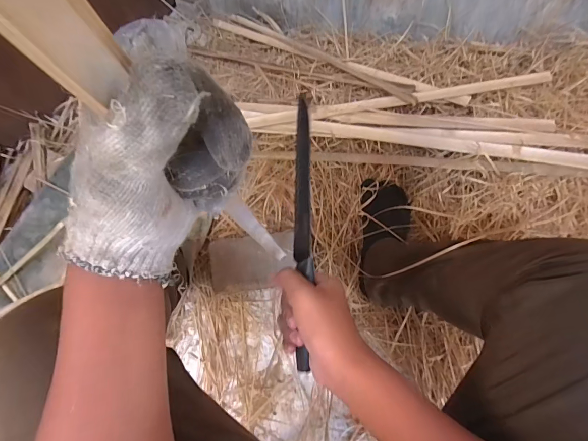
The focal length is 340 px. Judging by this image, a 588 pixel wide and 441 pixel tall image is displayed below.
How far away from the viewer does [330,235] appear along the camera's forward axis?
722mm

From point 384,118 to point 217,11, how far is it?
27.60 inches

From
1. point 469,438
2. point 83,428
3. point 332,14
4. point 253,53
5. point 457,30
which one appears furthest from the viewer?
point 253,53

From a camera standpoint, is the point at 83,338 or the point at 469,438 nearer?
the point at 83,338

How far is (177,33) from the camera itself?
3.257ft

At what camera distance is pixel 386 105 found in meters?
0.680

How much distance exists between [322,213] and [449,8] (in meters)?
0.510

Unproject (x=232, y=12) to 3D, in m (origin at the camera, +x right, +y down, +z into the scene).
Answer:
(-0.186, -0.629, 1.047)

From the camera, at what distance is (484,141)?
0.637m

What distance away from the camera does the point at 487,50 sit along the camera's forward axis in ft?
2.331

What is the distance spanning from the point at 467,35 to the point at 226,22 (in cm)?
66.0

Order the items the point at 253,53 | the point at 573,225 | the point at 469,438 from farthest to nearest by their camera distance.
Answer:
the point at 253,53 → the point at 573,225 → the point at 469,438

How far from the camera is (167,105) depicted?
122mm

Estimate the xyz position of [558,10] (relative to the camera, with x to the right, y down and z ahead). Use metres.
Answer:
(0.489, -0.388, 0.621)

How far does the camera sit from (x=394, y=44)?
786 millimetres

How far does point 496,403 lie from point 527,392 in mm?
32

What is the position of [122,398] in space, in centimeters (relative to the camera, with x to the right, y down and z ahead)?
(-10.1, 10.5, 20.6)

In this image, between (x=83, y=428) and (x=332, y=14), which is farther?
(x=332, y=14)

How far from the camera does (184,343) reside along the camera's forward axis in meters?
0.703

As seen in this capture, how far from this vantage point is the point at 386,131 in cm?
69.1

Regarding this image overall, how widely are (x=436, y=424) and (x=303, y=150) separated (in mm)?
285

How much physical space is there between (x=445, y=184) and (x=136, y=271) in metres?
0.620

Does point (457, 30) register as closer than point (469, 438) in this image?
No
